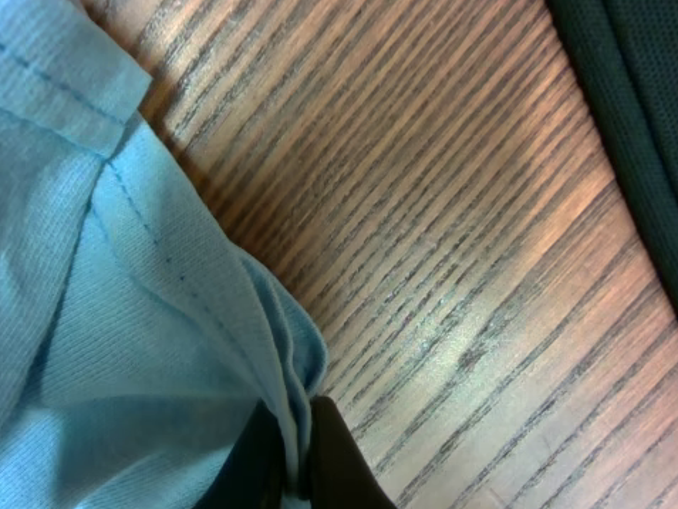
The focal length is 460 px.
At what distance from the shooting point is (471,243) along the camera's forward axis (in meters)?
0.098

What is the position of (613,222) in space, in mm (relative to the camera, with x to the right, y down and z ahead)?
(57, -7, 102)

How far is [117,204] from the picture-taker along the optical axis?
0.253ft

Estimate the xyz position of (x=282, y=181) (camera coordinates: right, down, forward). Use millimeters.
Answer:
(-11, -14, 88)

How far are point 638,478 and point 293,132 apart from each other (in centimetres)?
11.7

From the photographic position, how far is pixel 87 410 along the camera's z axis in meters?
0.084

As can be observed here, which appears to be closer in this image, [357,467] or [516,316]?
[357,467]

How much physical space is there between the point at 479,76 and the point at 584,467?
0.094m

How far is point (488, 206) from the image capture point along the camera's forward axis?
3.80 inches

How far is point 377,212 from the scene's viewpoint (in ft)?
0.305

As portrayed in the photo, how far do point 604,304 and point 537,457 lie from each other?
1.52 inches

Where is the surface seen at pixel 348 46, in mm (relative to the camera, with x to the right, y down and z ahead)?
(2, -38, 85)

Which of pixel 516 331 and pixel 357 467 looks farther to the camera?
pixel 516 331

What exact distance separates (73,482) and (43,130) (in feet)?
0.223

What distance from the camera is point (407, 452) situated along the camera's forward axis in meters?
0.106

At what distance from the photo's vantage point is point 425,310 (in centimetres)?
9.9

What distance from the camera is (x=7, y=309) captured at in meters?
0.076

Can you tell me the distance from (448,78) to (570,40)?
0.077 ft

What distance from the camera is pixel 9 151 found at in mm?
71

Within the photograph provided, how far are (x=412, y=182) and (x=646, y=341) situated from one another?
66 mm
